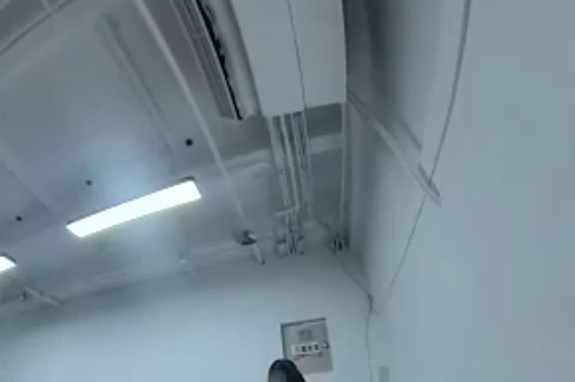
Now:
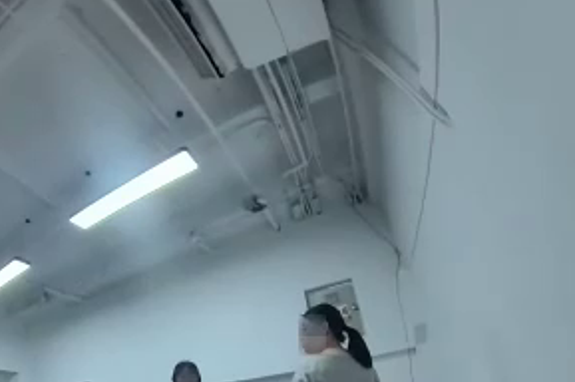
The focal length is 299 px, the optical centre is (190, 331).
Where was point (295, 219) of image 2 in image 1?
[279, 256]
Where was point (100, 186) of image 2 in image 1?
[101, 197]
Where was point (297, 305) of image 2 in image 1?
[273, 336]
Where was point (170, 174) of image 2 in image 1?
[173, 199]
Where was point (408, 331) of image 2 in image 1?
[373, 372]
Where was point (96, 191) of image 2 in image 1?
[96, 203]
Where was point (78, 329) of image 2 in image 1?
[52, 333]
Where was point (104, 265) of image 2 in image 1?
[88, 273]
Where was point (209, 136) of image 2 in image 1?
[215, 168]
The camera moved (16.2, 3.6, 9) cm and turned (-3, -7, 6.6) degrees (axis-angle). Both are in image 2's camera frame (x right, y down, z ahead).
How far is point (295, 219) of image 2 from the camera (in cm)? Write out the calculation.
In image 1: (279, 256)
Lens distortion: too large to triangulate
Depth ≈ 299.3 cm
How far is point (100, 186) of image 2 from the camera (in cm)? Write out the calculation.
In image 1: (101, 197)
Lens distortion: too large to triangulate
Depth ≈ 281.9 cm
